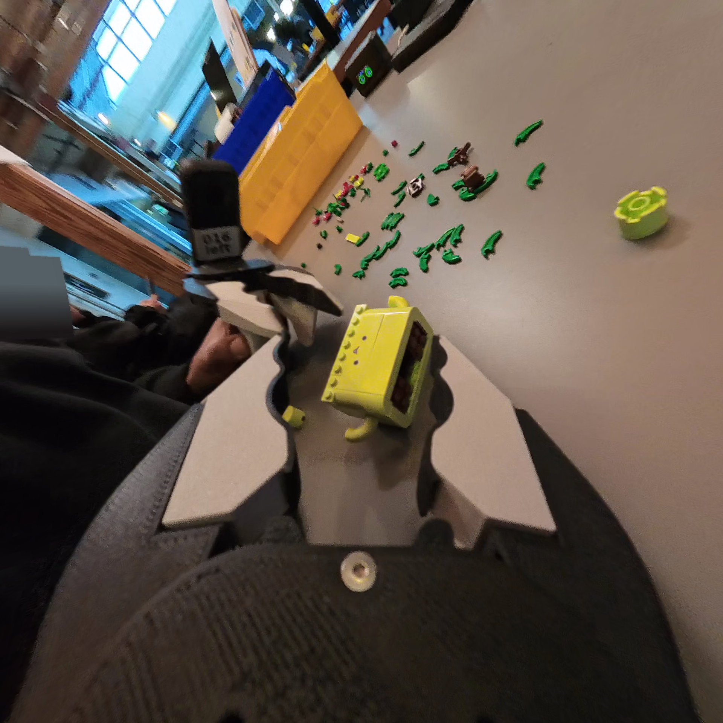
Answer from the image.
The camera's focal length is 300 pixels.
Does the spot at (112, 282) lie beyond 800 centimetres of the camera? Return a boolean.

False

